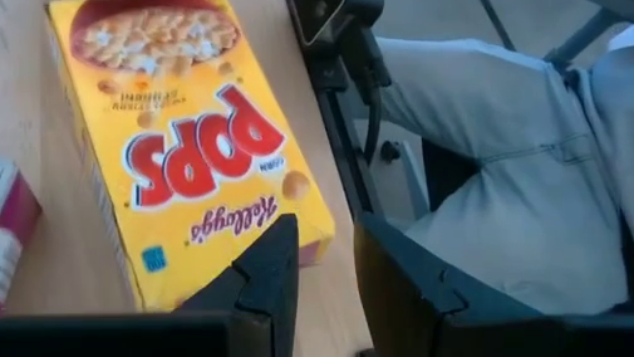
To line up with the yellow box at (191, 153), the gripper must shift left.
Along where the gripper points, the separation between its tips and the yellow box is 4 centimetres.
